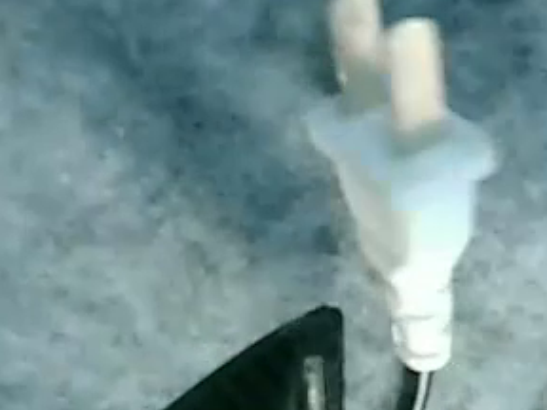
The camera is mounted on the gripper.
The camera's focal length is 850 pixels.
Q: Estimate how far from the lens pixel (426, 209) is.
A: 9.8cm
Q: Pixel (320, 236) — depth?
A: 12.4cm
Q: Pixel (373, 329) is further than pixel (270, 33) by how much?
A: 2.1cm
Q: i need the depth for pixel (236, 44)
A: 11.2cm
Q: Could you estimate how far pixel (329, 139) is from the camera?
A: 10.9cm
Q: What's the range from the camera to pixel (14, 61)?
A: 11.8cm
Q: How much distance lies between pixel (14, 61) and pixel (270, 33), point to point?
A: 3.4cm
